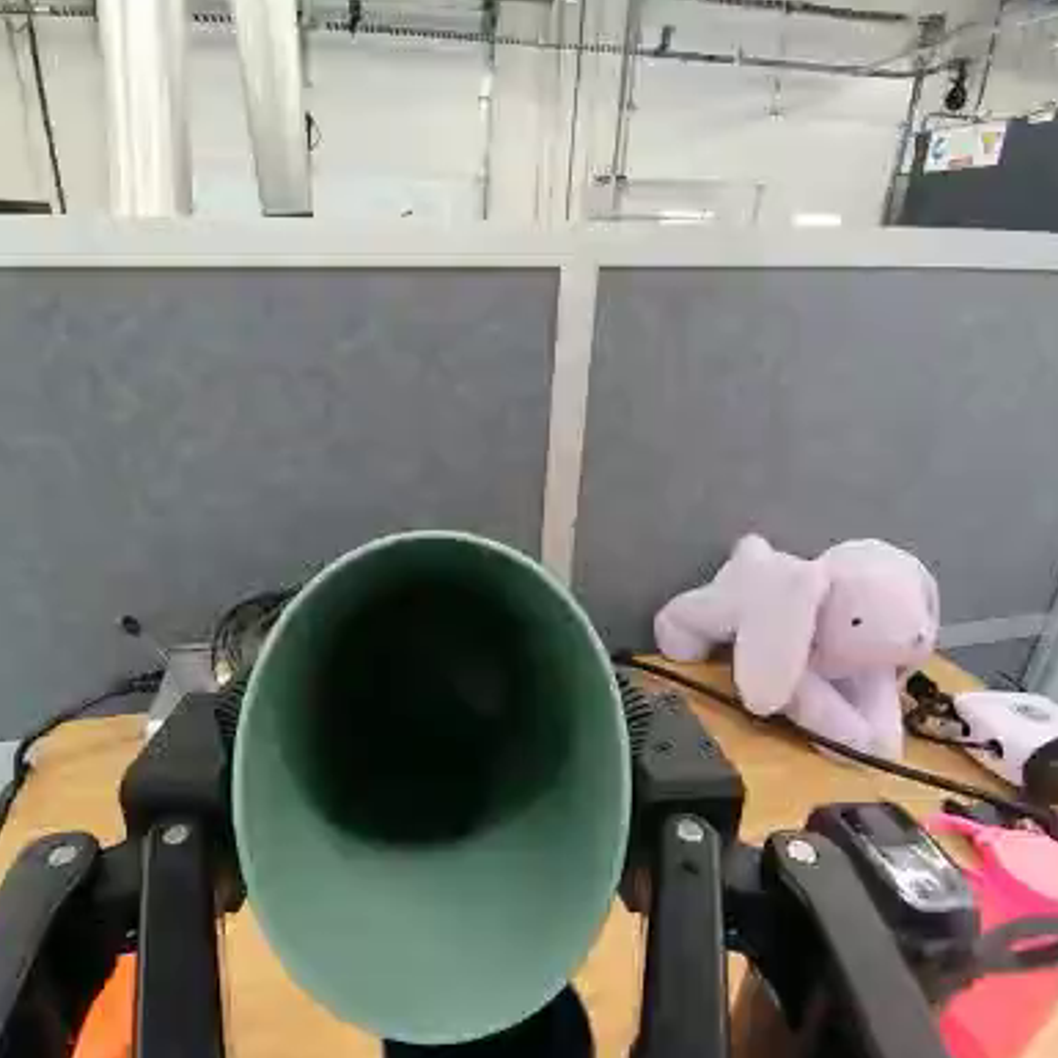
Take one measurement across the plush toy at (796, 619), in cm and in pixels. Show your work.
Real span ≈ 23.0 cm
Edge pixels: (704, 588), (920, 662)
Span in pixels = √((920 − 704)² + (662 − 588)²) = 228 px
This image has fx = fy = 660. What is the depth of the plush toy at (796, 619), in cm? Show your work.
Distance from the camera = focal length × real span / span in pixels = 660 × 23.0 / 228 = 66.6 cm
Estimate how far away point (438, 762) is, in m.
0.197
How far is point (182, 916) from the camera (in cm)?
10.7
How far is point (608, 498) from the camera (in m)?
0.796
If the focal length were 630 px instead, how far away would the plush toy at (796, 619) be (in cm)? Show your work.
Distance from the camera = focal length × real span / span in pixels = 630 × 23.0 / 228 = 63.6 cm
